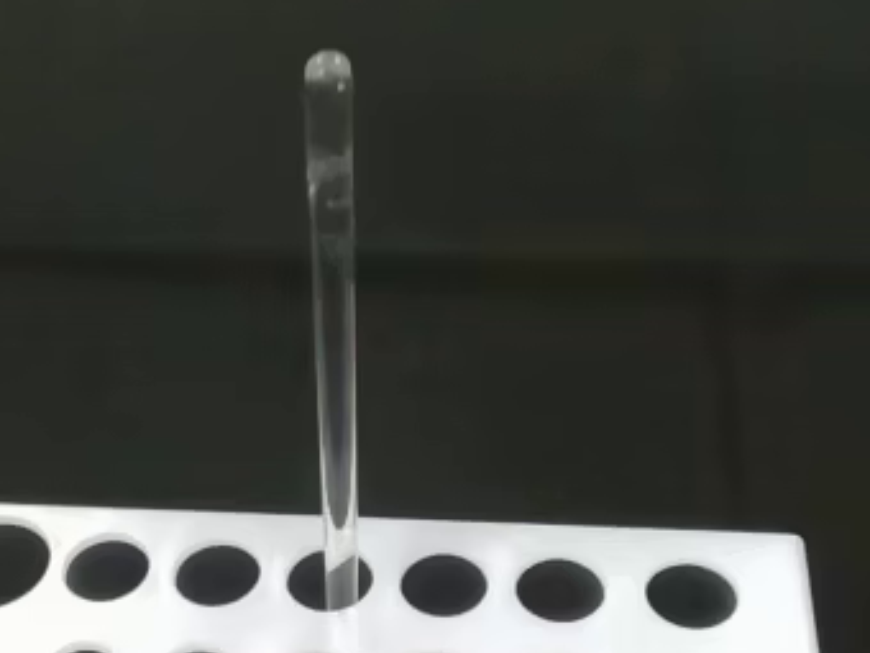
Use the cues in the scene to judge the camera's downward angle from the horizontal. ~41°.
